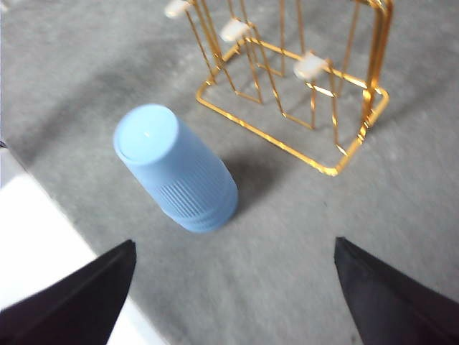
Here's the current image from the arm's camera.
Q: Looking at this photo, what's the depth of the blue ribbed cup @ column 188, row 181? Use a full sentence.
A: The depth of the blue ribbed cup @ column 188, row 181 is 29.2 cm.
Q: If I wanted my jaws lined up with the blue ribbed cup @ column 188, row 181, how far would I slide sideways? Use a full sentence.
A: In the left-right direction, the blue ribbed cup @ column 188, row 181 is displaced from the claw by 4.2 cm to the left.
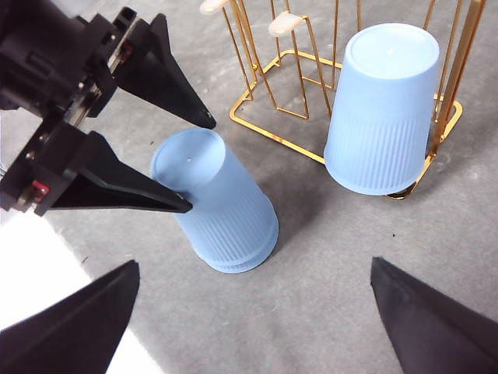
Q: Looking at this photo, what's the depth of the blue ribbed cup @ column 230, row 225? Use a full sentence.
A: The depth of the blue ribbed cup @ column 230, row 225 is 26.6 cm.
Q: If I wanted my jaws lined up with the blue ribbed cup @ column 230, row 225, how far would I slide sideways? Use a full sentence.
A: In the left-right direction, the blue ribbed cup @ column 230, row 225 is displaced from the claw by 1.9 cm to the left.
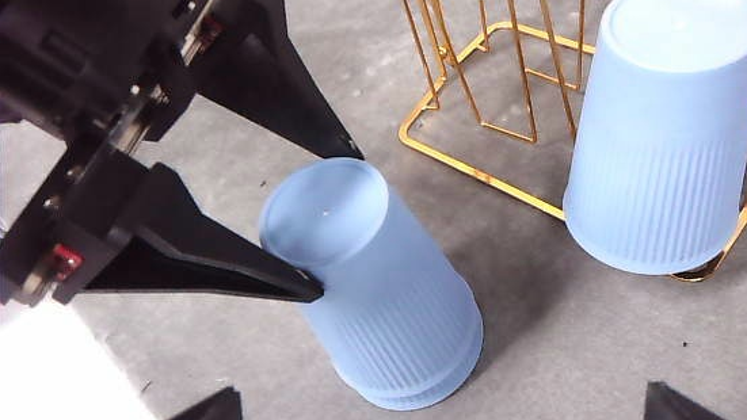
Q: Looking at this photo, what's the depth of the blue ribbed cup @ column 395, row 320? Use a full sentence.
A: The depth of the blue ribbed cup @ column 395, row 320 is 26.2 cm.
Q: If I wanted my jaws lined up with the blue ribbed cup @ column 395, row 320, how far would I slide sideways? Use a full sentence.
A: In the left-right direction, the blue ribbed cup @ column 395, row 320 is displaced from the claw by 2.1 cm to the left.
